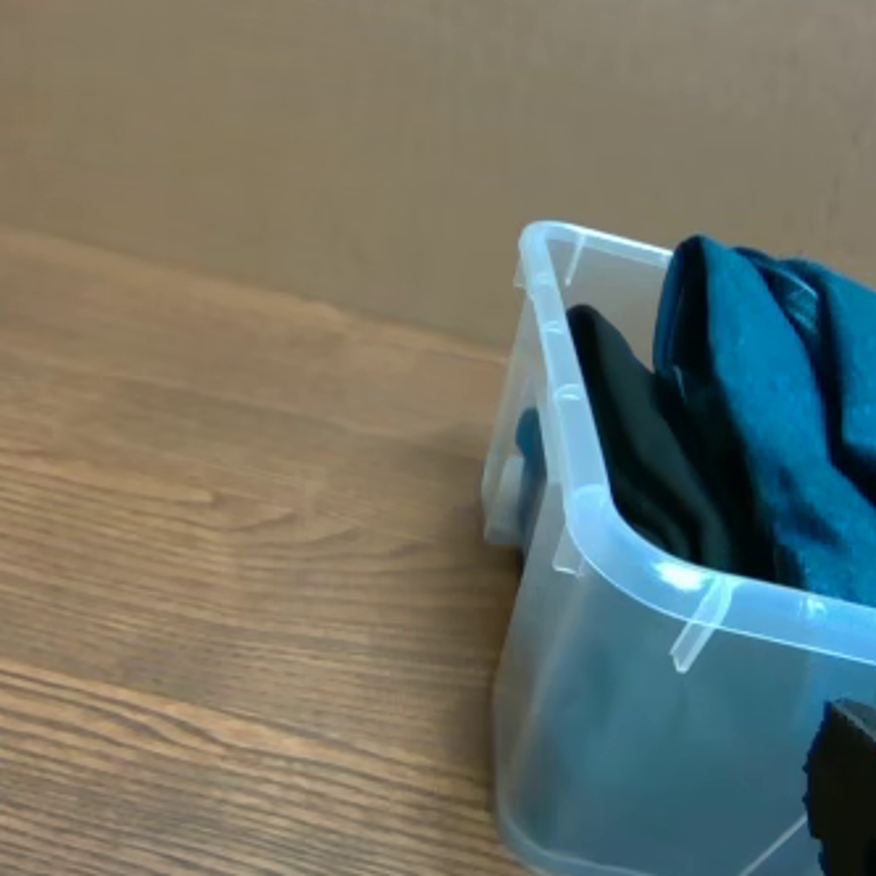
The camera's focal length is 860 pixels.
Distance from the fingertips to the container @ (680, 664): 13.1 centimetres.
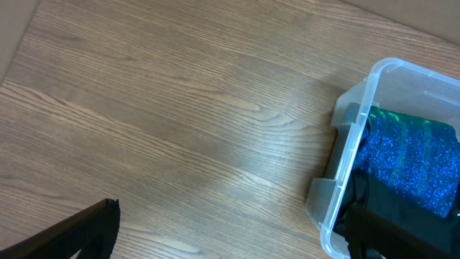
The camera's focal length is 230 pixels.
Distance from the fingertips to the sparkly blue-green cloth @ (407, 154): 40.3 centimetres.
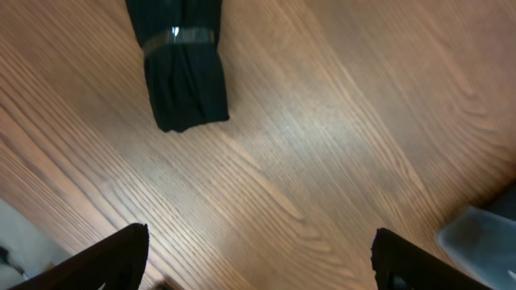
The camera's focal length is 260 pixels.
Distance from the fingertips to the black cloth @ (183, 65): 21.8 centimetres.
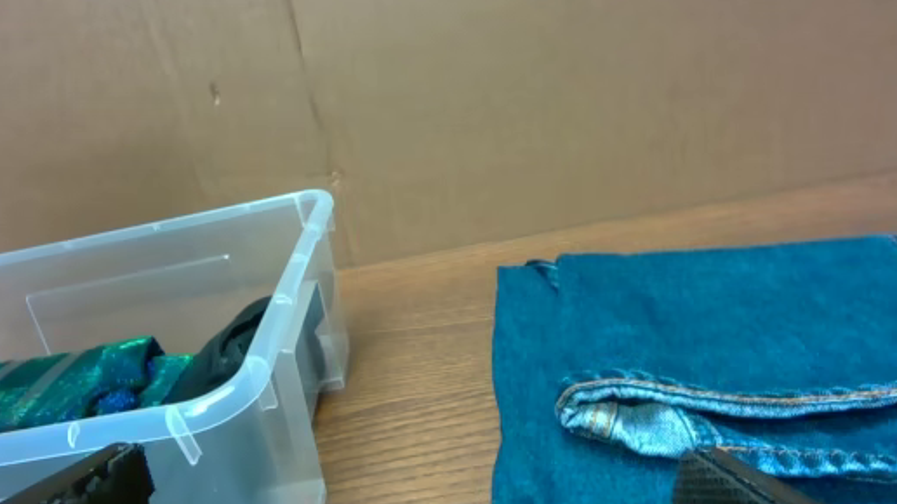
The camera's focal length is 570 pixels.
Distance from the fingertips to the denim @ (781, 353): 29.4 centimetres.
